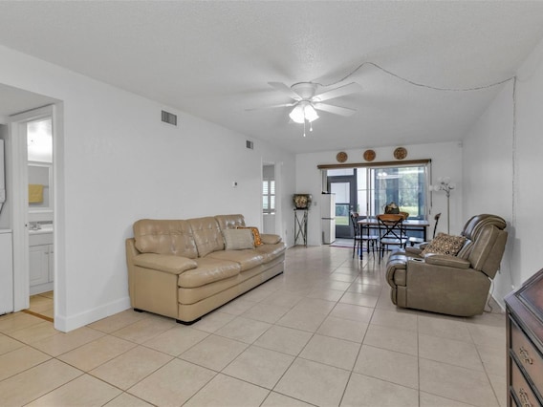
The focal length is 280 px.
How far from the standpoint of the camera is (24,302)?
3.26 meters

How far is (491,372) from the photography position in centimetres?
197

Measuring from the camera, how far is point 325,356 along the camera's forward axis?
221cm

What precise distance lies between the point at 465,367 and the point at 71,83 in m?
4.18

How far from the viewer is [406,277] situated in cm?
308

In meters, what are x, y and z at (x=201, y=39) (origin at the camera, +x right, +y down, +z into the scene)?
(-0.55, -1.28, 2.19)

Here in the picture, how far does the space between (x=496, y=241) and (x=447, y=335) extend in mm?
1056

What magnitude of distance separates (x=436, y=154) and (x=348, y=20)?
5.25 metres

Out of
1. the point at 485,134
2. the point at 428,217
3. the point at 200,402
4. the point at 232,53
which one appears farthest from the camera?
the point at 428,217

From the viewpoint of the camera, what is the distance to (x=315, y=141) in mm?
6092

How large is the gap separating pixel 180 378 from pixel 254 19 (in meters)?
2.55

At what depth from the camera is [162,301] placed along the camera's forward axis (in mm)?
2886

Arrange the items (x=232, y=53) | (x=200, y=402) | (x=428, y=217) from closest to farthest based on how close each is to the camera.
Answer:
(x=200, y=402)
(x=232, y=53)
(x=428, y=217)

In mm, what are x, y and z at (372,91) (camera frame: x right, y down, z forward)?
(1170, -1303, 3224)

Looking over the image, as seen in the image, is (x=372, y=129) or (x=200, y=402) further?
(x=372, y=129)

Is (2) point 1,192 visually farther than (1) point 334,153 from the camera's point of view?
No

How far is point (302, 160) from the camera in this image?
7629 mm

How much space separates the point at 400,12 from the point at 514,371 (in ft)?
7.02

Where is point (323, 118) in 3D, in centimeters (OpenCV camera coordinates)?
(82, -133, 438)

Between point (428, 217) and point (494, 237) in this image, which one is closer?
point (494, 237)

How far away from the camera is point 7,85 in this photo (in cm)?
235

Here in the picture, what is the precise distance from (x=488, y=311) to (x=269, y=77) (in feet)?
11.4

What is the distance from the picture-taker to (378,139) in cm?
574
